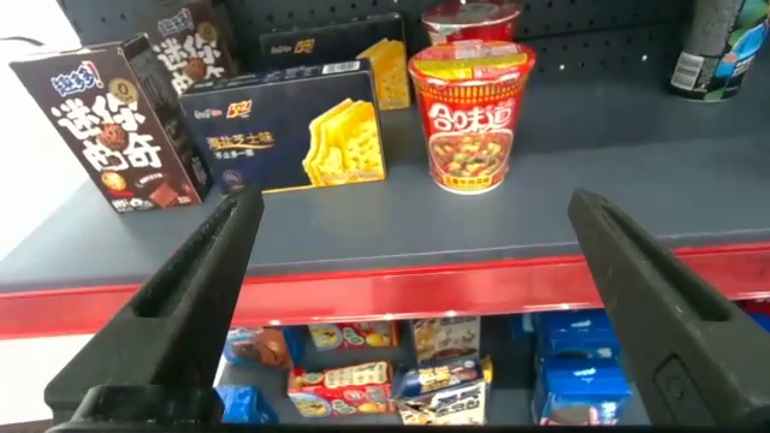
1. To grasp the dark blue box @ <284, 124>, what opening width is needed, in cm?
I'd say 10.2 centimeters.
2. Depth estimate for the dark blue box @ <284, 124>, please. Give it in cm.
It's about 32.3 centimeters away.
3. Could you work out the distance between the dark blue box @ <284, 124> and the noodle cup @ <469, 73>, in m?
About 0.152 meters apart.
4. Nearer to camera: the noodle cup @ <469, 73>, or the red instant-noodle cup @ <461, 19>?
The noodle cup is closest.
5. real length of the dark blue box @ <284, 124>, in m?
0.155 meters.
